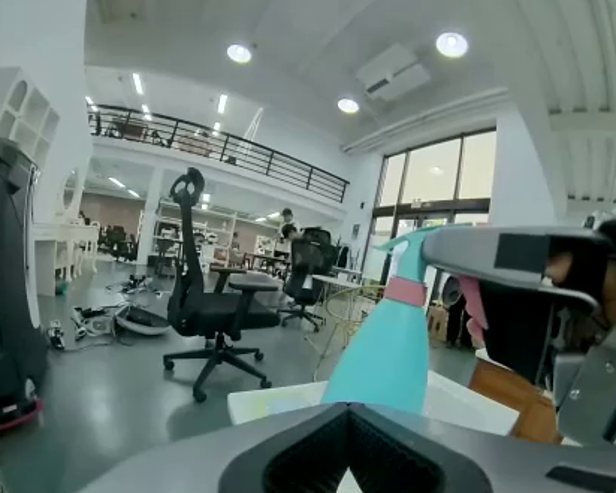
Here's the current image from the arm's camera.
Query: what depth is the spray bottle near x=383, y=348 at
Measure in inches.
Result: 4.8 inches
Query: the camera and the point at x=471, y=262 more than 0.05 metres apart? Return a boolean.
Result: true
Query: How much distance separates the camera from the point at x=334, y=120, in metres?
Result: 6.226 metres
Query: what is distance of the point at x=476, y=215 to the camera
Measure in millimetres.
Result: 3697 millimetres
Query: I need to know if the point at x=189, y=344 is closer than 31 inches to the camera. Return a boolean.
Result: false
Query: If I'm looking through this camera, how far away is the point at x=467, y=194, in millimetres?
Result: 3918 millimetres
